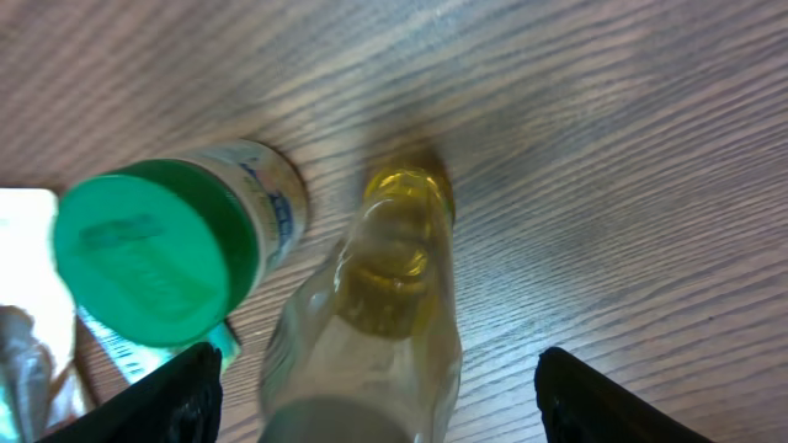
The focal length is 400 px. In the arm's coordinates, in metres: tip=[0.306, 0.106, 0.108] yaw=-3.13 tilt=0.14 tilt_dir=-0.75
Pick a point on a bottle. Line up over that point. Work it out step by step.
Bottle: pixel (360, 385)
Where the gripper would land: (415, 214)
Offset right in the image ≈ -0.003 m
Offset up in the image ≈ 0.012 m, ignoring height (the point only appears below the landing spot because of the viewpoint)
Image right, in the arm's axes = (cos(yaw), sin(yaw)) = (cos(-3.13), sin(-3.13)) = (-1.000, -0.012)
Image up, in the arm's axes = (-sin(yaw), cos(yaw)) = (0.012, -1.000)
Move = offset right · image right + offset up · image up = -0.003 · (-1.000, -0.012) + 0.012 · (0.012, -1.000) = (0.003, -0.012) m
Goal = tip + move = (0.306, 0.106) + (0.003, -0.012) = (0.309, 0.094) m
Distance to move = √(0.003² + (-0.012)²) = 0.012 m
Lined up to begin with (within 0.02 m)? 0.012 < 0.02, so yes
